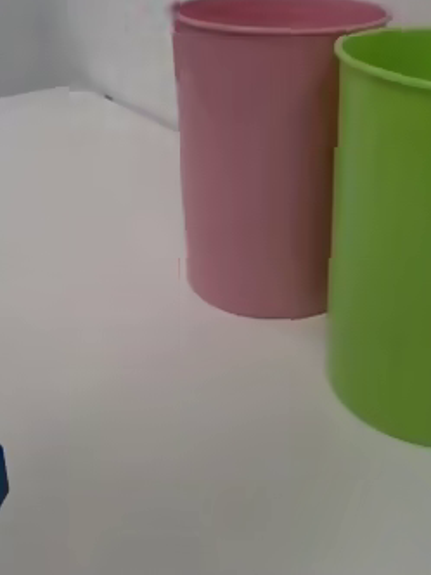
Estimate the true distance between the spot at pixel [265, 269] and the spot at pixel [154, 288].
around 109 millimeters

Estimate the true distance between the spot at pixel [160, 58] and the spot at pixel [276, 203].
around 463 millimeters

Estimate the true distance between the spot at pixel [288, 529] and the spot at pixel [146, 350].
around 180 millimeters

what is distance of the spot at pixel [59, 317] to the camera
around 536 millimeters

Looking at this photo, what's the depth of the spot at pixel [265, 269]?
around 505 millimeters

